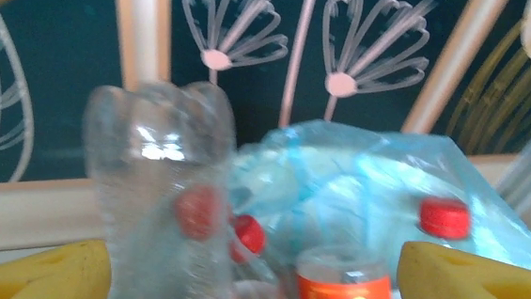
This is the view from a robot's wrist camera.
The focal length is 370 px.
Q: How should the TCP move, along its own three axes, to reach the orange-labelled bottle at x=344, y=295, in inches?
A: 2.1 in to the right / 4.3 in down / 3.0 in forward
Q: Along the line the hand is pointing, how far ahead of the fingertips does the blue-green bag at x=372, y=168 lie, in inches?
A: Roughly 5.9 in
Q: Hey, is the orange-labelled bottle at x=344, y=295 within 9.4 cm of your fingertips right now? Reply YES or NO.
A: NO
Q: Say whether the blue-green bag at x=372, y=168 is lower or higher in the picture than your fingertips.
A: Higher
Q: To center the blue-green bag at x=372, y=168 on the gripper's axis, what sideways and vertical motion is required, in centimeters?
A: 8.4 cm to the right / 7.1 cm down
